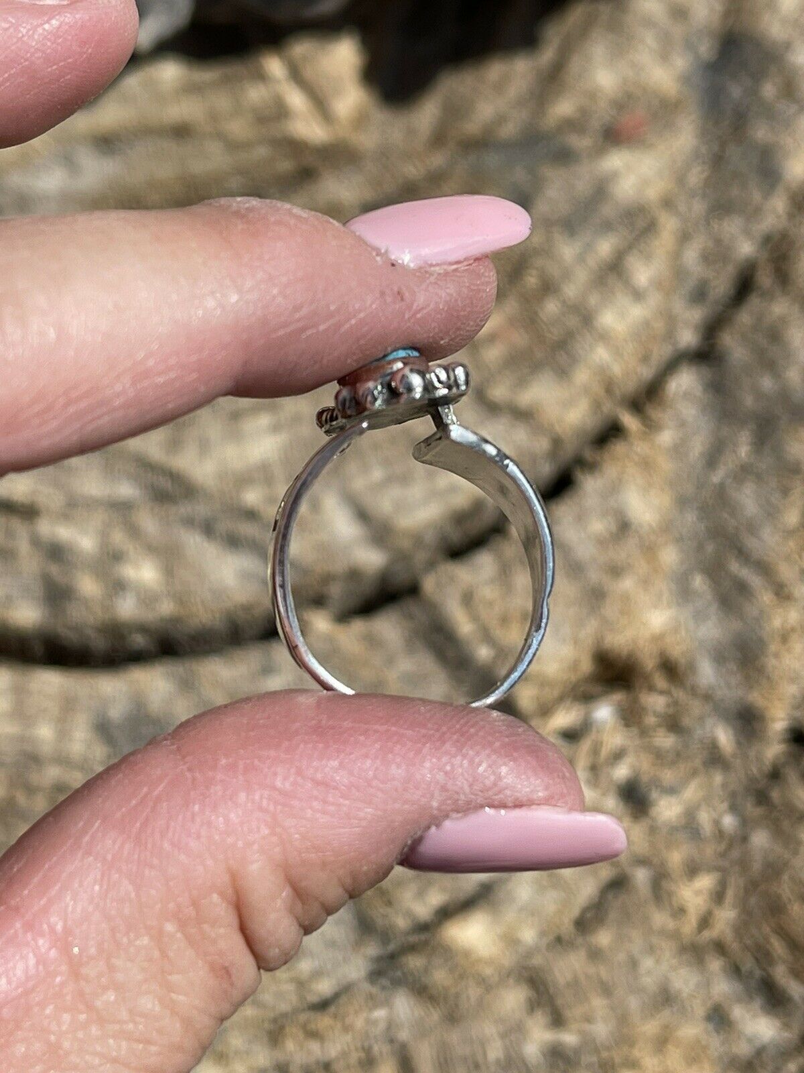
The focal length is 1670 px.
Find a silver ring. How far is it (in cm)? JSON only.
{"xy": [444, 452], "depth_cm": 12.1}
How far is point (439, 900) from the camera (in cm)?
14.0
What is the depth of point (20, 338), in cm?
10.6
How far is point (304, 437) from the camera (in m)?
0.145
